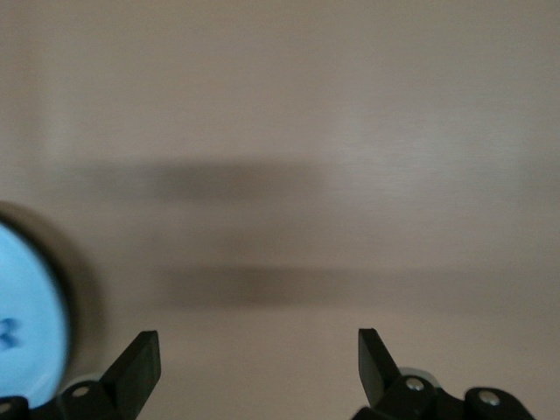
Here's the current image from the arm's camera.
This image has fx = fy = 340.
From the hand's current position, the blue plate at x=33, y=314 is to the left.
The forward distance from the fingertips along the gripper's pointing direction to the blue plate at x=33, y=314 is 104 millimeters.
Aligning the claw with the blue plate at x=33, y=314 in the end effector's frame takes 188 millimeters left and 35 millimeters down.
